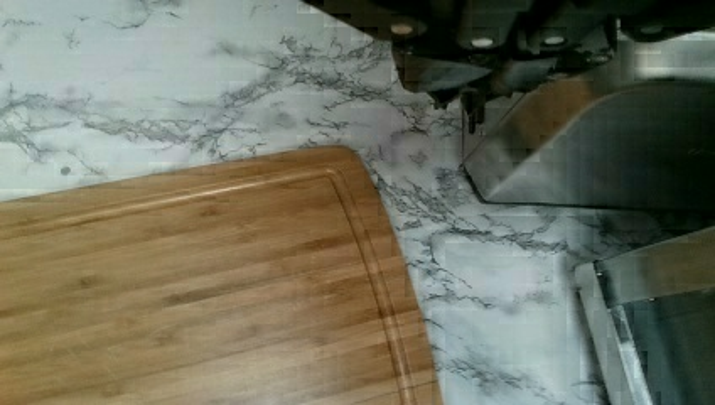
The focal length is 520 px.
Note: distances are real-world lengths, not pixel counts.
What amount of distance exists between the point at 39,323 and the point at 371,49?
289 millimetres

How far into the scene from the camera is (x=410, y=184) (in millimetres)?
374

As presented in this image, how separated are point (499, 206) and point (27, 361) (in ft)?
1.033

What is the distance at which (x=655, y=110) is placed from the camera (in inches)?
9.11

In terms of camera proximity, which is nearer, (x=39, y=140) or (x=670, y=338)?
(x=670, y=338)

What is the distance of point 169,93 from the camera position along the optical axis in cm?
37.6

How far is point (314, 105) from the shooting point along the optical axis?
1.263ft

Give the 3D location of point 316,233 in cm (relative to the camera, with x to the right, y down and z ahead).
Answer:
(-3.2, 2.4, 33.8)

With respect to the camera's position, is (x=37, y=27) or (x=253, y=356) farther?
(x=37, y=27)

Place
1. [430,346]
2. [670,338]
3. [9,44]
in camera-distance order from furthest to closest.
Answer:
[9,44] → [430,346] → [670,338]

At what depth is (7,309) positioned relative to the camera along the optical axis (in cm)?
30.8

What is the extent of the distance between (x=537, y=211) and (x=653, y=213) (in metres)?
0.090

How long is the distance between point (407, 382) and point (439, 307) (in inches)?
2.18

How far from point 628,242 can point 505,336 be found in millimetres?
117

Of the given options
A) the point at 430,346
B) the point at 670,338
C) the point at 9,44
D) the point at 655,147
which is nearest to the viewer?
the point at 655,147

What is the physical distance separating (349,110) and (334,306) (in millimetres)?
146

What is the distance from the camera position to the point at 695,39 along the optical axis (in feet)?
0.675

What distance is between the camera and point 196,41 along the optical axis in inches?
15.39

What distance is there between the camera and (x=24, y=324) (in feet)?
1.005

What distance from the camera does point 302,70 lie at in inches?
15.45

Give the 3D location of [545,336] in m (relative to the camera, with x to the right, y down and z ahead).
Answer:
(0.122, 0.094, 0.354)

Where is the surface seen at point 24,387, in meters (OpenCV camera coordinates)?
(-0.195, 0.109, 0.297)

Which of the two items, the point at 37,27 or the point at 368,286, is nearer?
the point at 368,286
